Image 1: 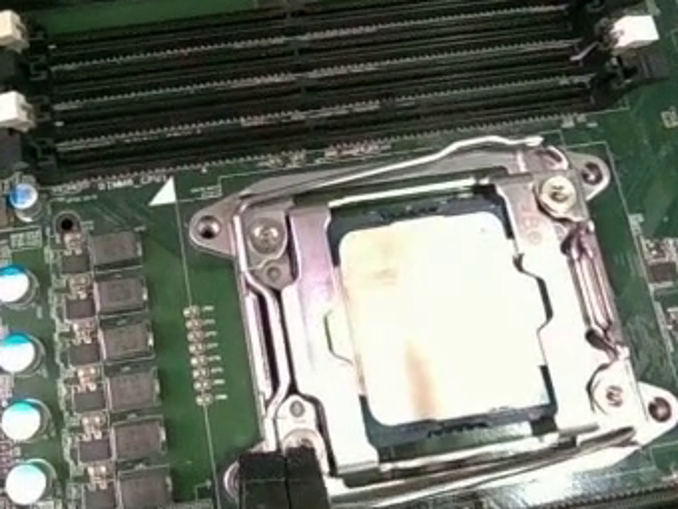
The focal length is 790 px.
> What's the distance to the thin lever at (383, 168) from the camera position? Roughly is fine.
0.19 m
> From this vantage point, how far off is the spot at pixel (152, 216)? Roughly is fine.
0.18 m
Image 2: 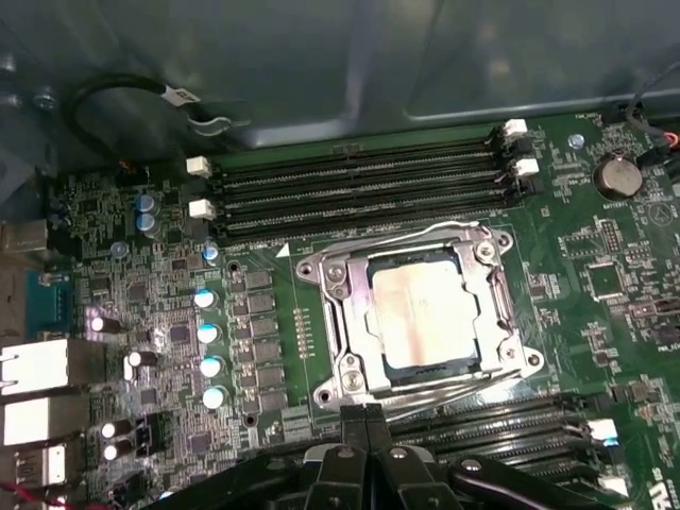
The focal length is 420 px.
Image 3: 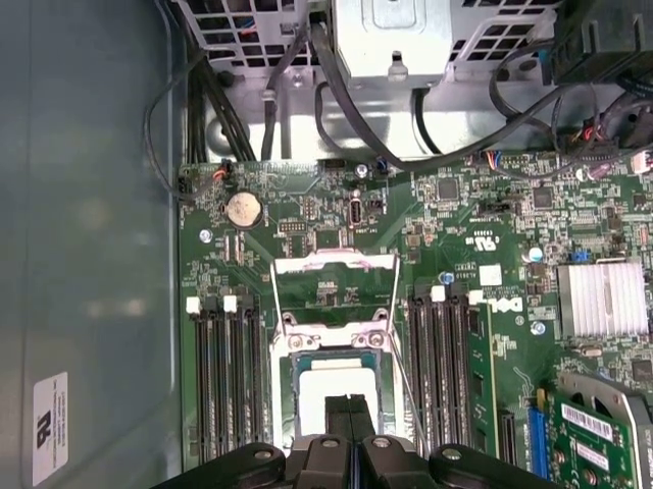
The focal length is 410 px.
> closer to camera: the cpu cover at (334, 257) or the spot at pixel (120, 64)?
the spot at pixel (120, 64)
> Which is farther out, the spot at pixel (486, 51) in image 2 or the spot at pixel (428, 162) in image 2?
the spot at pixel (428, 162) in image 2
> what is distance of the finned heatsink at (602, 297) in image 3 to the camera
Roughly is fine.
0.23 m
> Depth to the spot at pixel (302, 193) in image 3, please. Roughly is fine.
0.24 m
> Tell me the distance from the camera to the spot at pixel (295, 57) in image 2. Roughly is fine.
0.15 m
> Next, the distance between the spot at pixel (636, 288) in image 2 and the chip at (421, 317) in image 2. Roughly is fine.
0.11 m
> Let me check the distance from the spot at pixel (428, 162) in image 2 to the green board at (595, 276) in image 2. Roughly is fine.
0.10 m
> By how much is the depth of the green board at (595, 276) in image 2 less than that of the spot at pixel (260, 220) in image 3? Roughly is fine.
0.04 m
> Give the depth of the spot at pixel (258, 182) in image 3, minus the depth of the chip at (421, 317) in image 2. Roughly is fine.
0.06 m
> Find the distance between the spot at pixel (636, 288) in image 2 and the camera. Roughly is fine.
0.20 m
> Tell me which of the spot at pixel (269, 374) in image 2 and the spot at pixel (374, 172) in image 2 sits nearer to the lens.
the spot at pixel (269, 374) in image 2
